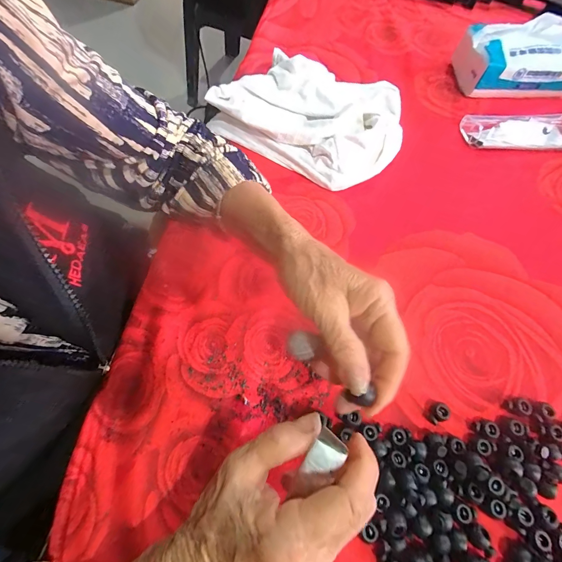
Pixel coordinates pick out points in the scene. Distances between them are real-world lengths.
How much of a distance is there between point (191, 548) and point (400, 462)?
0.159 metres

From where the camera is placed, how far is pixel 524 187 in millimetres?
370

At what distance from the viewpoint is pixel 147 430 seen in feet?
0.803

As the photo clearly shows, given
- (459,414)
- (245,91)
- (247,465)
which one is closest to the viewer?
(247,465)

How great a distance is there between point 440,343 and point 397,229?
129 mm

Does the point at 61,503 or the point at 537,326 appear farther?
the point at 537,326

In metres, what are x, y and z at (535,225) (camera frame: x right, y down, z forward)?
(0.287, -0.062, 0.349)

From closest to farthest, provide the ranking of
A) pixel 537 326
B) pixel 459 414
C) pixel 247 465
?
pixel 247 465
pixel 459 414
pixel 537 326

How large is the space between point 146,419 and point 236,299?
12.5 cm

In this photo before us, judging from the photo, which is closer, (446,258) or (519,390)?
(519,390)

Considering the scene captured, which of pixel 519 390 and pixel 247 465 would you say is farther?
pixel 519 390

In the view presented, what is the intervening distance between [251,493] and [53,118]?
0.865 ft

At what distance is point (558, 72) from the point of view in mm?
407

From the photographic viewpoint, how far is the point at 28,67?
7.14 inches

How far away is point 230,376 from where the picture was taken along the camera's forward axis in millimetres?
271

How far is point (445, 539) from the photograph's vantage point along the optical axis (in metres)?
0.218

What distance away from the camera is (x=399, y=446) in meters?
0.248

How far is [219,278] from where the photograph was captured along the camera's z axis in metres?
0.314

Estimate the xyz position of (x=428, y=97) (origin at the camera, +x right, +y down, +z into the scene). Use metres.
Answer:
(0.210, -0.263, 0.443)

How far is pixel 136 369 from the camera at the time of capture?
269 millimetres

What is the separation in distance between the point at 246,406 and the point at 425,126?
1.389ft

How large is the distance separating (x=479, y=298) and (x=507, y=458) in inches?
5.62

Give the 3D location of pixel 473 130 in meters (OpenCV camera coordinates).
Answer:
(0.254, -0.199, 0.410)
